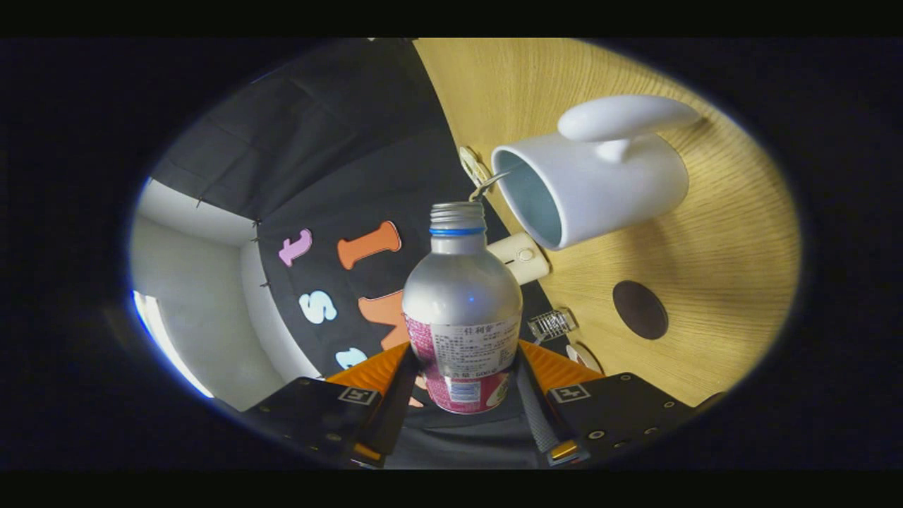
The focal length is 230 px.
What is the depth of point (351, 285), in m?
0.79
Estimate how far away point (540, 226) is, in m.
0.11
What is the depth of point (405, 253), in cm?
75.4
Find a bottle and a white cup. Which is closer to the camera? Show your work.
Bottle: pixel (462, 300), depth: about 9.4 cm
White cup: pixel (597, 178), depth: about 6.8 cm
Depths: 6.8 < 9.4
Answer: white cup
